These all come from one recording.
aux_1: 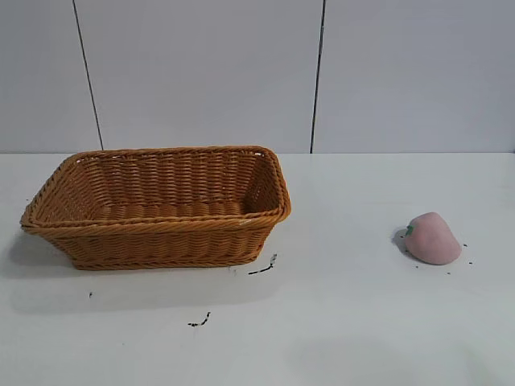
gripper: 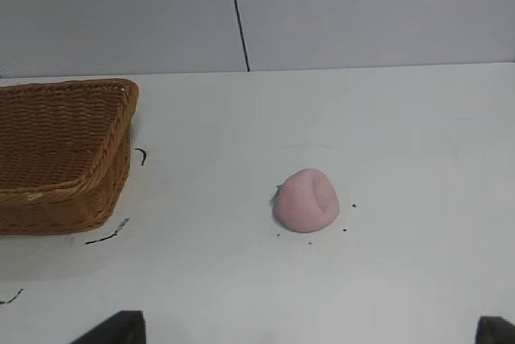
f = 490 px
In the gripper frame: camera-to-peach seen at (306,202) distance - 0.470 m
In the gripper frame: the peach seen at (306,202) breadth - 0.068 m
